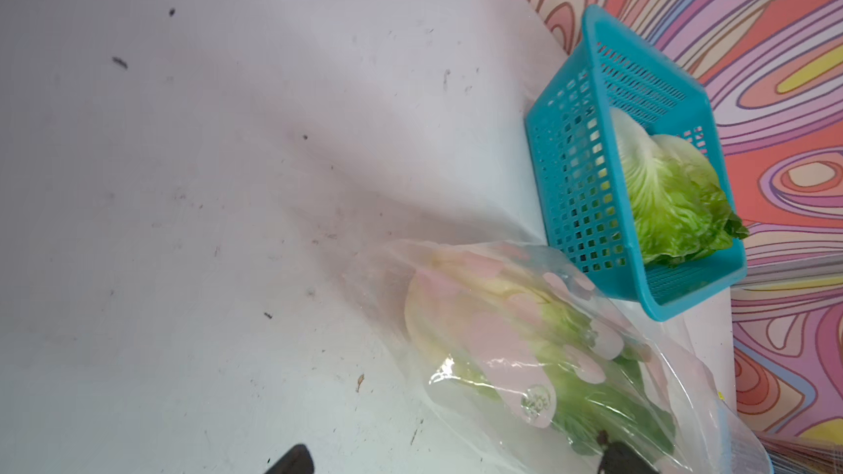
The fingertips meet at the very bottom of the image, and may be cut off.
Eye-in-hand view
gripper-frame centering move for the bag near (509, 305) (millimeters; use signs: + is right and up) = 34, -23
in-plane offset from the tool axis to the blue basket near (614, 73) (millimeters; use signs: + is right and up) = 175, 111
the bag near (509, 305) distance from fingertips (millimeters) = 127
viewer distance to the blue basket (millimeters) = 368
